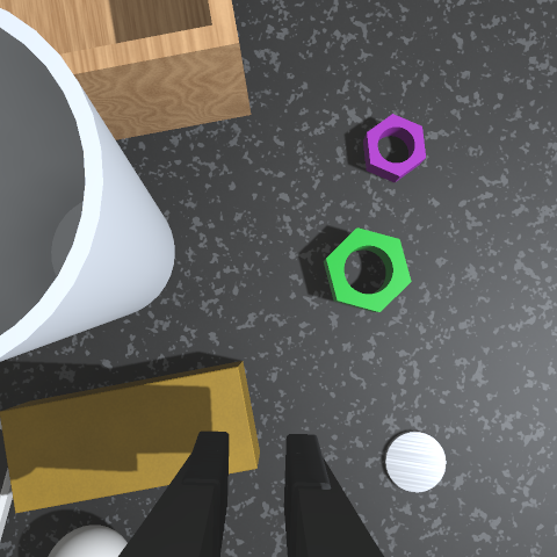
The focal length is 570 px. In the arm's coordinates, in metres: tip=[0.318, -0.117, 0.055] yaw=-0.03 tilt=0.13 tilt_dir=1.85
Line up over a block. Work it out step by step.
Block: at (124, 435)
Going straight down, the gripper lands at: (265, 420)
Error right in the image ≈ -0.045 m
Error up in the image ≈ -0.002 m
Image right, in the arm's axes = (cos(yaw), sin(yaw)) = (cos(-0.03), sin(-0.03)) = (1.000, -0.030)
Image up, in the arm's axes = (-sin(yaw), cos(yaw)) = (0.030, 1.000)
Move = error right * image right + error up * image up = -0.045 * (1.000, -0.030) + (-0.002) * (0.030, 1.000) = (-0.045, -0.001) m
New position = tip + move = (0.318, -0.117) + (-0.045, -0.001) = (0.273, -0.118) m
Length of the move = sqrt((-0.045)^2 + (-0.001)^2) = 0.045 m
Lined up to begin with (within 0.02 m)? 0.045 >= 0.02, so no
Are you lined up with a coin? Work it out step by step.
Coin: at (416, 461)
Going straight down, the gripper lands at: (265, 420)
Error right in the image ≈ 0.053 m
Error up in the image ≈ -0.011 m
Image right, in the arm's axes = (cos(yaw), sin(yaw)) = (cos(-0.03), sin(-0.03)) = (1.000, -0.030)
Image up, in the arm's axes = (-sin(yaw), cos(yaw)) = (0.030, 1.000)
Move = error right * image right + error up * image up = 0.053 * (1.000, -0.030) + (-0.011) * (0.030, 1.000) = (0.053, -0.013) m
New position = tip + move = (0.318, -0.117) + (0.053, -0.013) = (0.371, -0.130) m
Length of the move = sqrt(0.053^2 + (-0.013)^2) = 0.055 m
Lined up (within 0.02 m)? 0.055 >= 0.02, so no
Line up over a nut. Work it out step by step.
Nut: at (388, 257)
Going straight down, the gripper lands at: (265, 420)
Error right in the image ≈ 0.040 m
Error up in the image ≈ 0.059 m
Image right, in the arm's axes = (cos(yaw), sin(yaw)) = (cos(-0.03), sin(-0.03)) = (1.000, -0.030)
Image up, in the arm's axes = (-sin(yaw), cos(yaw)) = (0.030, 1.000)
Move = error right * image right + error up * image up = 0.040 * (1.000, -0.030) + 0.059 * (0.030, 1.000) = (0.042, 0.058) m
New position = tip + move = (0.318, -0.117) + (0.042, 0.058) = (0.360, -0.059) m
Length of the move = sqrt(0.042^2 + 0.058^2) = 0.072 m
Lined up to begin with (within 0.02 m)? 0.072 >= 0.02, so no
